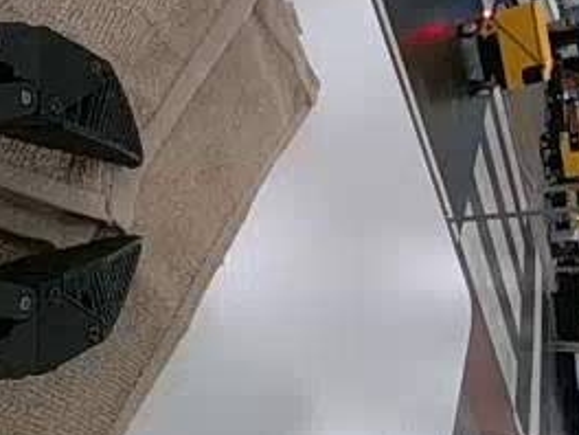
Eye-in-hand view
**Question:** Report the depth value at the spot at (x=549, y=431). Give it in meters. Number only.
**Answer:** 6.151

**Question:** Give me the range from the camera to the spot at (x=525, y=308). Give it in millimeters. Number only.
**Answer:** 5820

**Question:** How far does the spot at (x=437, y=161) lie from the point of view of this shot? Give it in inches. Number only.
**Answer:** 134.9

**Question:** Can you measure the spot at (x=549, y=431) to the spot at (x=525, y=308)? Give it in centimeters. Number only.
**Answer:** 176.0

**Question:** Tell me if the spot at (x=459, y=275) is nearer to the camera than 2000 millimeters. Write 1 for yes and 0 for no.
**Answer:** 1

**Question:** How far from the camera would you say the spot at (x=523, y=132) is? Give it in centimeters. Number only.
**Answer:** 709.8

